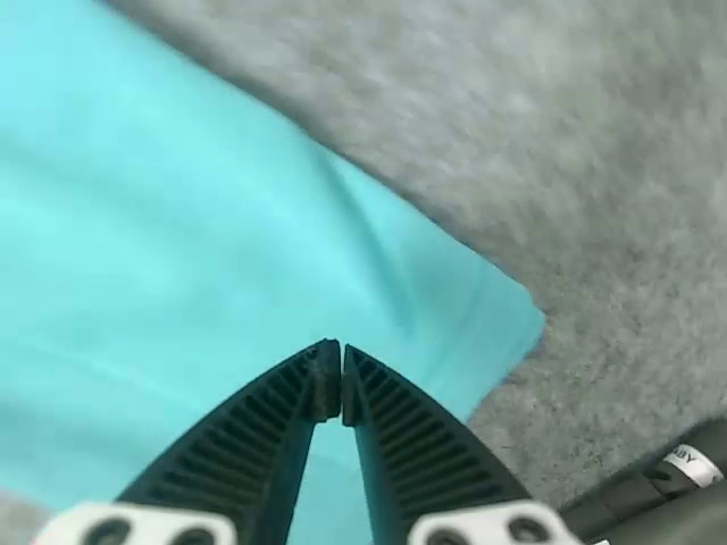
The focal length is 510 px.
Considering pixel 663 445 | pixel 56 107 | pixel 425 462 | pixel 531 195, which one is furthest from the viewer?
pixel 663 445

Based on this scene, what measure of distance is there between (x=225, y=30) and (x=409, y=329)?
10.6cm

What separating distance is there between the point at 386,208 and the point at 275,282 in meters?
0.043

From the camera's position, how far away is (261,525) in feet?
0.258

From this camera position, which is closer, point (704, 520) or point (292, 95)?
point (292, 95)

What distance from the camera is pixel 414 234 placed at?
167 millimetres

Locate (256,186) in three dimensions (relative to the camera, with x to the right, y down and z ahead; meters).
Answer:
(-0.036, -0.026, 0.156)

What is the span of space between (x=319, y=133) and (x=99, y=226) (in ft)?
0.238

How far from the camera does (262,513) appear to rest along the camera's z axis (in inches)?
3.11

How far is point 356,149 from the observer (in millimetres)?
161

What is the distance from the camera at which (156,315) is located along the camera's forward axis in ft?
0.546

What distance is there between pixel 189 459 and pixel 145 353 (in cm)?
9.3

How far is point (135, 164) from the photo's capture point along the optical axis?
0.493ft

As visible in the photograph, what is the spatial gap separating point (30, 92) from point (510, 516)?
16.2cm

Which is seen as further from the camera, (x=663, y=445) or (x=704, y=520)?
(x=663, y=445)

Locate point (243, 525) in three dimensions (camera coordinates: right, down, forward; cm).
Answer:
(-1.9, 3.7, 7.6)

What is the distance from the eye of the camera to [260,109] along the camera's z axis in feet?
0.501

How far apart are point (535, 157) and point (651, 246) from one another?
55 millimetres

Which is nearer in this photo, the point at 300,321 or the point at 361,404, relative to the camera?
the point at 361,404

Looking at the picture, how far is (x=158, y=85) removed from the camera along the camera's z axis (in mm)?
148

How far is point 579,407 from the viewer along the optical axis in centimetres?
19.6

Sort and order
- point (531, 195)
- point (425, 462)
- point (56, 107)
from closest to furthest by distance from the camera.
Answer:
point (425, 462)
point (56, 107)
point (531, 195)

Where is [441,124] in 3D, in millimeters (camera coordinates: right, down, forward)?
(21, -47, 162)
